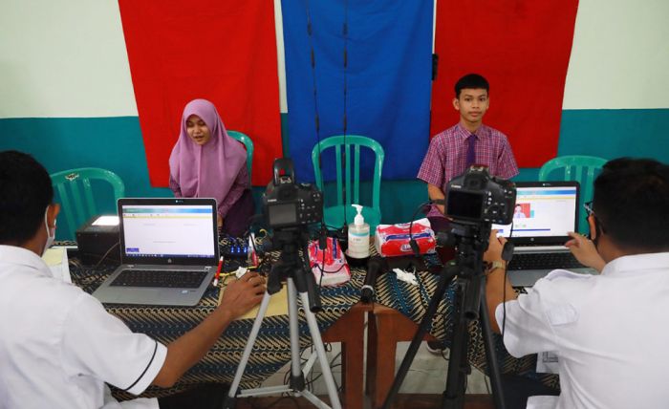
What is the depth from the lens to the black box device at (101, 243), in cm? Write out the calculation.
Edges: (99, 215), (99, 264)
Physical span across the view ≈ 18.5 cm
Span in the image = 264 - 215 = 49 px
Focal length ≈ 410 px
Depth = focal length * physical span / span in the image = 410 * 18.5 / 49 = 154.8 cm
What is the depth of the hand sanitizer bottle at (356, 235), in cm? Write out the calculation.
Edges: (358, 204), (357, 259)
Physical span across the view ≈ 20.0 cm
Span in the image = sqrt((358 - 357)^2 + (259 - 204)^2) = 55 px
Depth = focal length * physical span / span in the image = 410 * 20.0 / 55 = 149.1 cm
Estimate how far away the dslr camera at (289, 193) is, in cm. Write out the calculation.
Edges: (286, 158), (286, 227)
Physical span across the view ≈ 18.4 cm
Span in the image = 227 - 158 = 69 px
Depth = focal length * physical span / span in the image = 410 * 18.4 / 69 = 109.3 cm
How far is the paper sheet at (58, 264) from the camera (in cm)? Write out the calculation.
Edges: (64, 246), (64, 281)
Physical span across the view ≈ 12.8 cm
Span in the image = 281 - 246 = 35 px
Depth = focal length * physical span / span in the image = 410 * 12.8 / 35 = 149.9 cm
